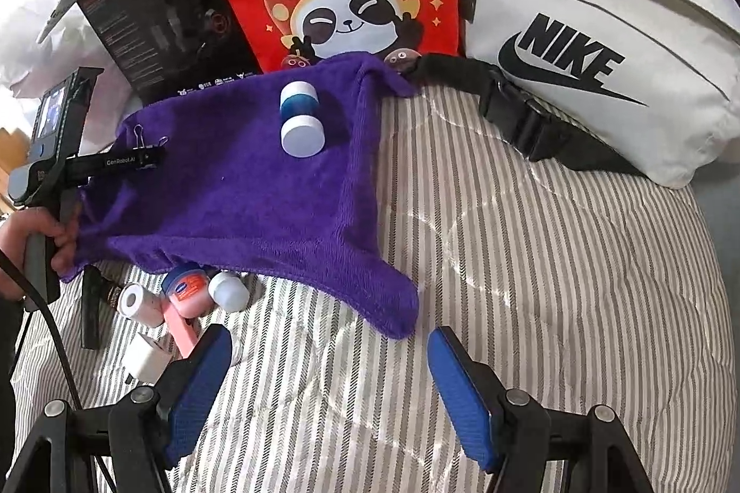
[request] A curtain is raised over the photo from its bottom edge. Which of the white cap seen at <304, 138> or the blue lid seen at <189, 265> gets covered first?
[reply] The blue lid.
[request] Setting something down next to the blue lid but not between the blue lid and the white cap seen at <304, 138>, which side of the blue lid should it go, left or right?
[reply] Left.
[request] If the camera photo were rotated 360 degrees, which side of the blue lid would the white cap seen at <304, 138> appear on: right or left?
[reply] Right.
